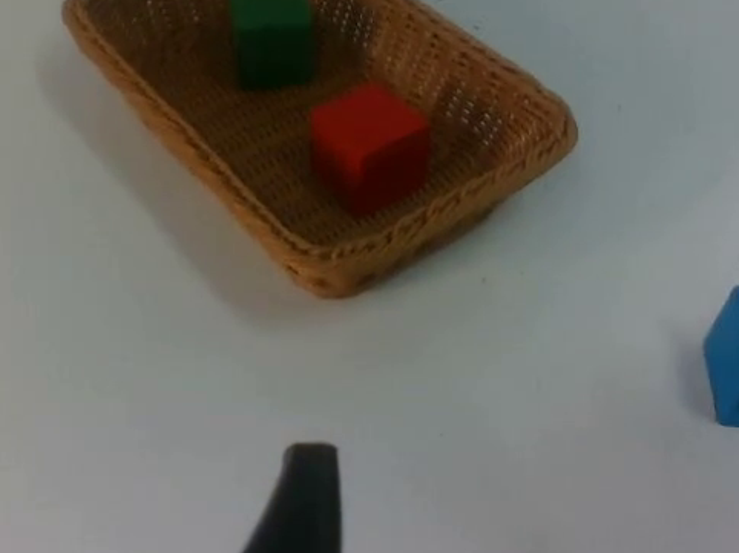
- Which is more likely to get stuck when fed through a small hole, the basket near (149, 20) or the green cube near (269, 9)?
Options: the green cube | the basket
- the basket
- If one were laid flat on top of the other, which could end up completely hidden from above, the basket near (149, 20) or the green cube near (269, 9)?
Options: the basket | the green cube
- the green cube
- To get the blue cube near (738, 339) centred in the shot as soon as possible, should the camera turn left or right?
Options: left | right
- right
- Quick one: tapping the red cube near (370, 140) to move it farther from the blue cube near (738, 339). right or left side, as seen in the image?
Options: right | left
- right
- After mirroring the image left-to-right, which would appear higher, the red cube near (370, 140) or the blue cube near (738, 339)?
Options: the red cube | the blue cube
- the red cube
